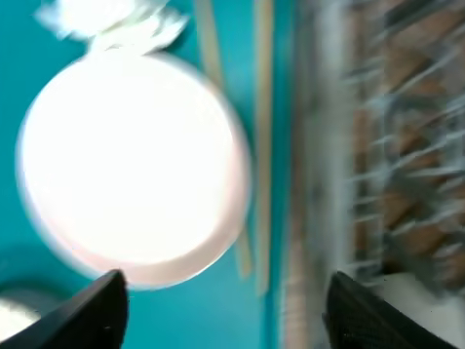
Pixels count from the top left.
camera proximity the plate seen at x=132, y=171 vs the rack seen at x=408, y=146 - The rack
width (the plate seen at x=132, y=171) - 18.9 centimeters
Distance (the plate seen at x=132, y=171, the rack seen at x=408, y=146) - 21.4 centimeters
